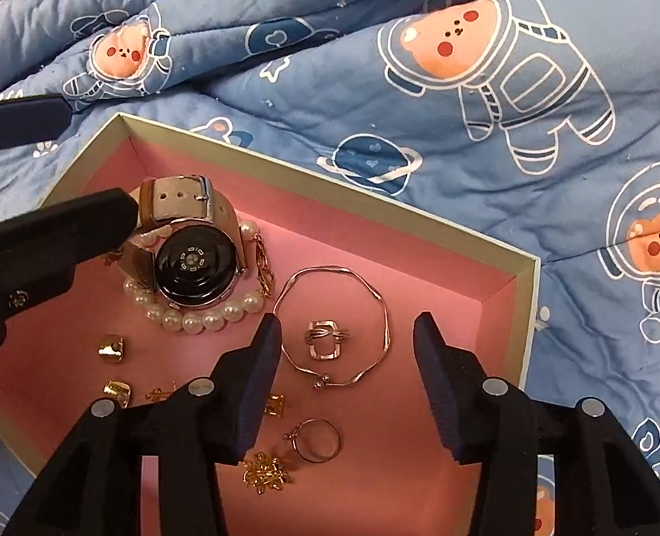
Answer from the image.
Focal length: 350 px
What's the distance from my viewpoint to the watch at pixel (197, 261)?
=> 0.143 m
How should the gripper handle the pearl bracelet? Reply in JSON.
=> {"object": "pearl bracelet", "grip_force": "low", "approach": "from above", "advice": "Pinch gently on the beads, lift slowly, and make sure it isn't caught on anything next to it."}
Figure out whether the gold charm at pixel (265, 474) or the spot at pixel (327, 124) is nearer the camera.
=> the gold charm at pixel (265, 474)
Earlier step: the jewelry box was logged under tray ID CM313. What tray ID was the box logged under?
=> CM313
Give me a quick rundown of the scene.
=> An open box holding jewelry sits on blue fabric printed with cartoon astronauts and planets. Inside are a watch, a pearl bracelet, a thin bangle, rings and several small gold-colored pieces. Dark gripper fingers reach in from the bottom of the view.
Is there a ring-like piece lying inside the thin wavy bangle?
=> Yes, a ring-like piece with a squarish open front is inside it.
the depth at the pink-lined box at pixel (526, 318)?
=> 0.108 m
